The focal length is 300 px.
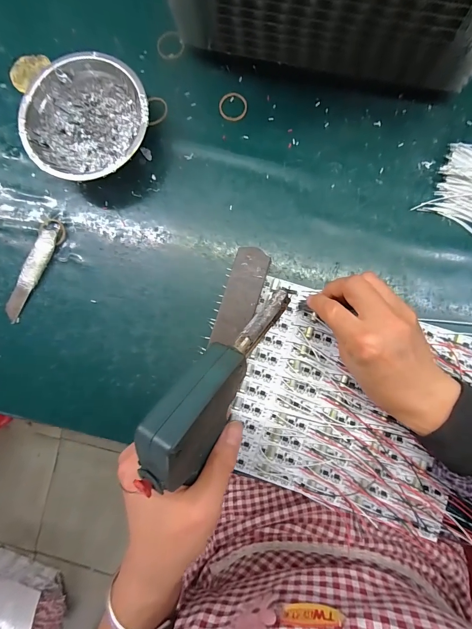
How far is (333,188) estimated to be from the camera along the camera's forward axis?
311mm

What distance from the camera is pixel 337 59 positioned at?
0.30 metres

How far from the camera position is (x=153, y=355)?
1.027 ft

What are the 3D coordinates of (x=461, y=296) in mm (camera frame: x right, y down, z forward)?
(226, -19, 298)

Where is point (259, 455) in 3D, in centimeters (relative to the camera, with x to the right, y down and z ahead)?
(2.3, 14.1, 29.8)

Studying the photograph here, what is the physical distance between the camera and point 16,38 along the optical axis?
337 mm

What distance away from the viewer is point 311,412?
292mm

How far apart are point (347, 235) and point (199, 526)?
0.28 m

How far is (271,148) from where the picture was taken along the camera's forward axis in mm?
315

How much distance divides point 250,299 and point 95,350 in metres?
0.18

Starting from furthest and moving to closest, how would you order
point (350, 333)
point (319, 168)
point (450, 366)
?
1. point (319, 168)
2. point (450, 366)
3. point (350, 333)

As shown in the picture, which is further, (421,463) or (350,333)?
(421,463)

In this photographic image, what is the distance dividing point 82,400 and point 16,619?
50.36 inches

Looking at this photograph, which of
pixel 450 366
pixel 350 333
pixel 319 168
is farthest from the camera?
pixel 319 168

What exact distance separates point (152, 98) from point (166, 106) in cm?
1.8

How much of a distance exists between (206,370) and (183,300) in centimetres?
14.1

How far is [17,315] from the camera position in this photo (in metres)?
0.32

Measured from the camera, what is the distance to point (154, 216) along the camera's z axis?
31.9 centimetres

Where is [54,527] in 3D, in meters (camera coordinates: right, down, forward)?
(-0.666, 0.784, 1.093)

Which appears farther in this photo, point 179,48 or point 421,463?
point 179,48

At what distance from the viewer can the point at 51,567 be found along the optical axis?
3.514 ft

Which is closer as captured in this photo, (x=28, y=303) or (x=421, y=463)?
(x=421, y=463)

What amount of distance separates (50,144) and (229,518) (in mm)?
473
